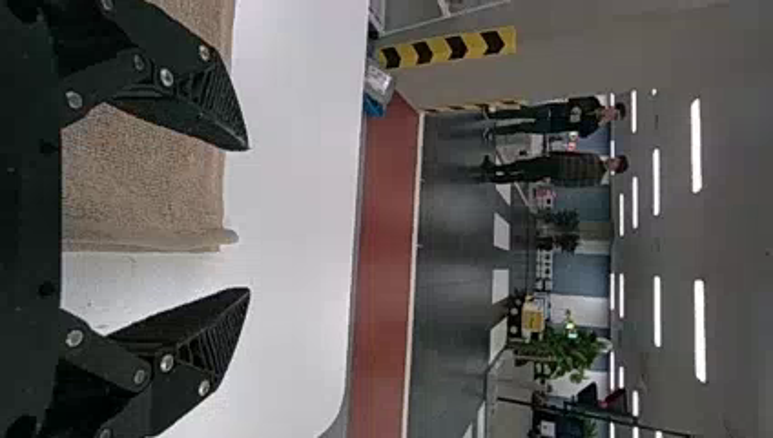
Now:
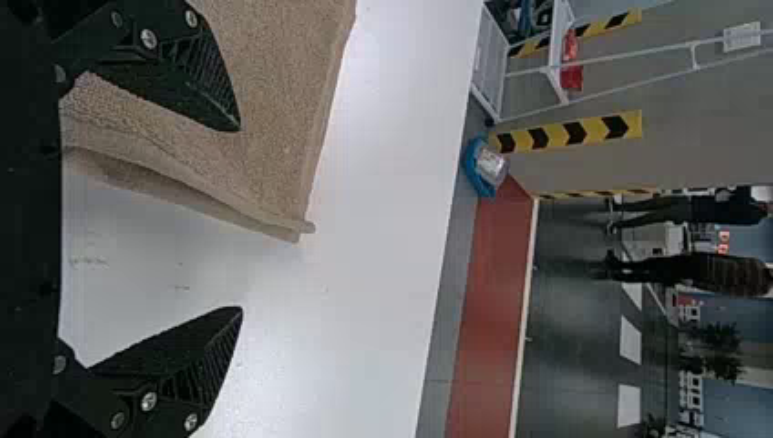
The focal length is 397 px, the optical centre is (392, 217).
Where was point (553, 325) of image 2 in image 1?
[439, 229]
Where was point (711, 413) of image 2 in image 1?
[558, 278]
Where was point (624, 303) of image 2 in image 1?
[497, 201]
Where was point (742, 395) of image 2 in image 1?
[580, 262]
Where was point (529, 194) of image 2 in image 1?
[416, 109]
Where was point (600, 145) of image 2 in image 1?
[480, 59]
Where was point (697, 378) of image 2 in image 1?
[549, 254]
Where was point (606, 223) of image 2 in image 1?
[482, 130]
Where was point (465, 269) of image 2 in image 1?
[360, 189]
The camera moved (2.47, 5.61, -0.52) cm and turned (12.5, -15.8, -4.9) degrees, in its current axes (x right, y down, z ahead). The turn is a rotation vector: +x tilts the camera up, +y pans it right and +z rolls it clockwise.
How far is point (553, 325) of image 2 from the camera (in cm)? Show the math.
Same point in image 1: (439, 229)
Lens distortion: small
With the camera's turn undone = (439, 229) rotated by (-12.5, 15.8, 4.9) degrees = (556, 332)
Shift in y = 332 - 325 = 7 px, too small to triangulate
Depth ~ 331.3 cm
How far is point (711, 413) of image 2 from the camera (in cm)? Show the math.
Same point in image 1: (558, 278)
Lens distortion: small
With the camera's turn undone = (558, 278) rotated by (-12.5, 15.8, 4.9) degrees = (715, 416)
Shift in x = 715 - 711 = 4 px, too small to triangulate
Depth ~ 1109.6 cm
